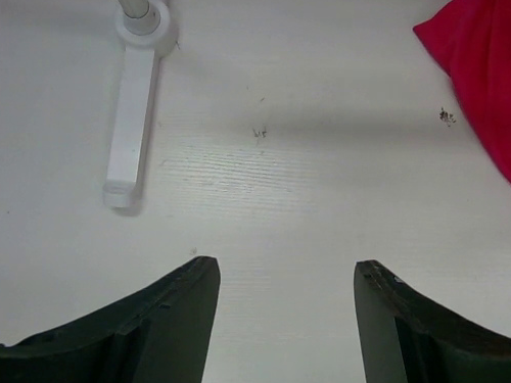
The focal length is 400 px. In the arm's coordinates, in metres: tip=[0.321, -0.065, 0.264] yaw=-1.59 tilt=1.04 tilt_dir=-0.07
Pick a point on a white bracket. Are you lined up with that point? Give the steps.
White bracket: pixel (147, 46)
Spot straight below the gripper: (275, 277)
Error right in the image ≈ -0.129 m
Error up in the image ≈ 0.225 m
Image right, in the arm's axes = (cos(yaw), sin(yaw)) = (cos(-1.59), sin(-1.59)) = (-0.019, -1.000)
Image up, in the arm's axes = (-sin(yaw), cos(yaw)) = (1.000, -0.019)
Move = error right * image right + error up * image up = -0.129 * (-0.019, -1.000) + 0.225 * (1.000, -0.019) = (0.227, 0.125) m
Target = tip + move = (0.321, -0.065) + (0.227, 0.125) = (0.548, 0.060) m
Length of the move = sqrt(0.227^2 + 0.125^2) = 0.259 m
Lined up (within 0.02 m)? 0.259 >= 0.02, so no
